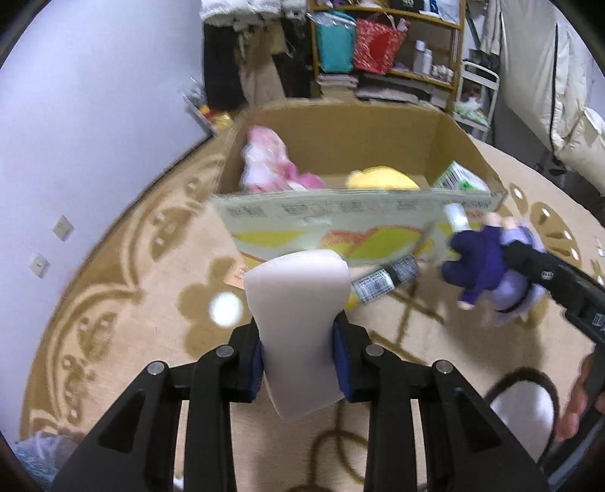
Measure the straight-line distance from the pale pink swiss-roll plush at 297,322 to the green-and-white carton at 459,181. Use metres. 0.159 m
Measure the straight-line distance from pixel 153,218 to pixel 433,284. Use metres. 0.399 m
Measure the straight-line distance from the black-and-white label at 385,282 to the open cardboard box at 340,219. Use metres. 0.062 m
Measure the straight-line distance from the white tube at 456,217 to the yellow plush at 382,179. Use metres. 0.112 m
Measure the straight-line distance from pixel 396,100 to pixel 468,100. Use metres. 0.383 m
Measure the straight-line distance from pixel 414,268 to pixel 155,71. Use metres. 1.262 m
